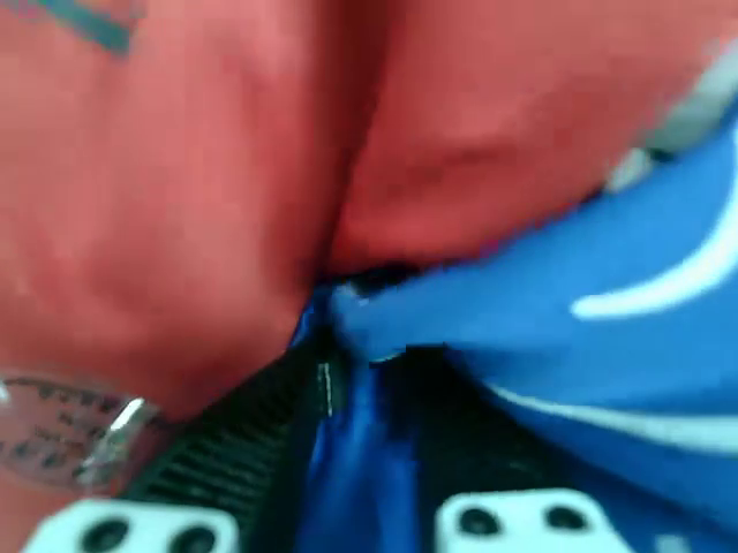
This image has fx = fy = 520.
How far does the camera sit from the point at 502,494, in cm? Just the number.
Answer: 7.9
For this image, determine the depth of the point at 158,512. Give it in cm. Just the number.
Answer: 7.4
In this picture, how far from the camera is the point at 221,469, in cm? Just the number.
Answer: 8.7
